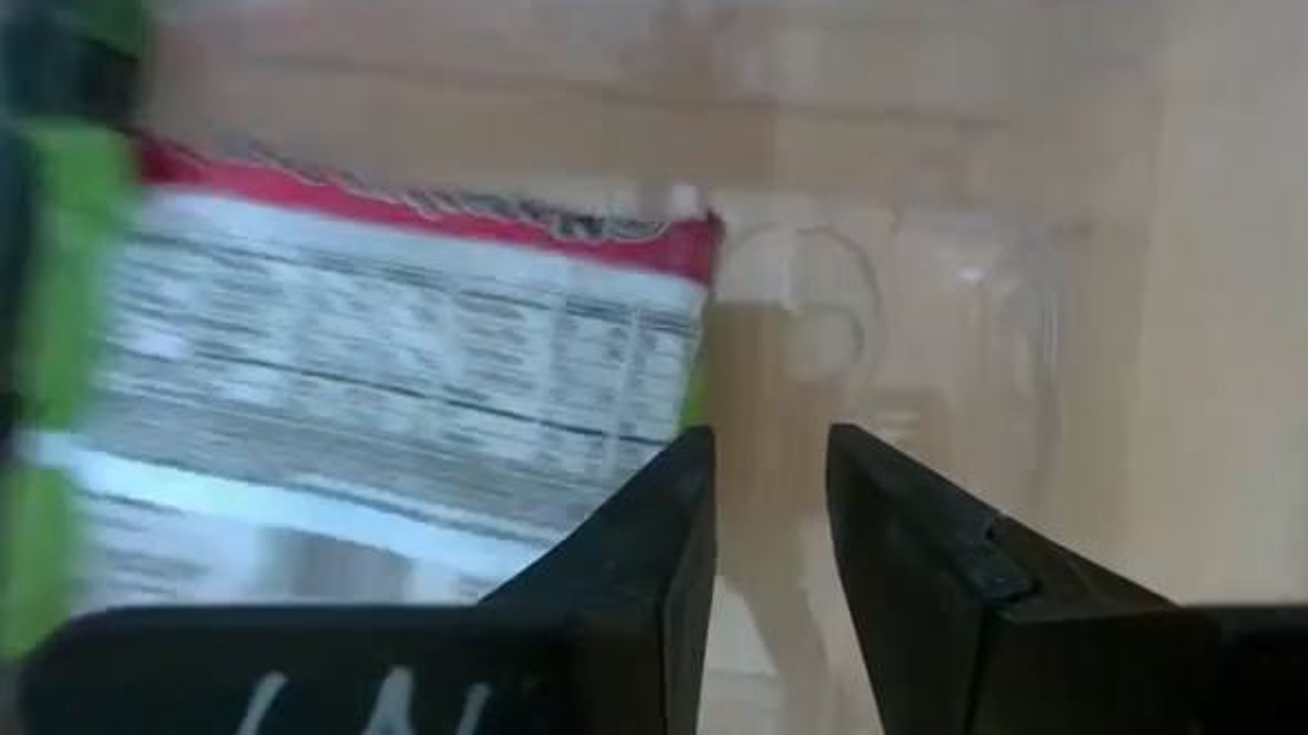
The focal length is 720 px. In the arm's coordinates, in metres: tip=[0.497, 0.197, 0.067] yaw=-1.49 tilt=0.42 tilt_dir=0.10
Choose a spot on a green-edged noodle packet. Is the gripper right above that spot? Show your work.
Green-edged noodle packet: pixel (379, 406)
Spot straight below the gripper: (760, 440)
Error right in the image ≈ -0.078 m
Error up in the image ≈ 0.009 m
Image right, in the arm's axes = (cos(yaw), sin(yaw)) = (cos(-1.49), sin(-1.49)) = (0.081, -0.997)
Image up, in the arm's axes = (-sin(yaw), cos(yaw)) = (0.997, 0.081)
Move = error right · image right + error up · image up = -0.078 · (0.081, -0.997) + 0.009 · (0.997, 0.081) = (0.003, 0.078) m
New position = tip + move = (0.497, 0.197) + (0.003, 0.078) = (0.500, 0.275) m
Distance to move = √(0.003² + 0.078²) = 0.078 m
Lined up (within 0.02 m)? 0.078 ≥ 0.02, so no
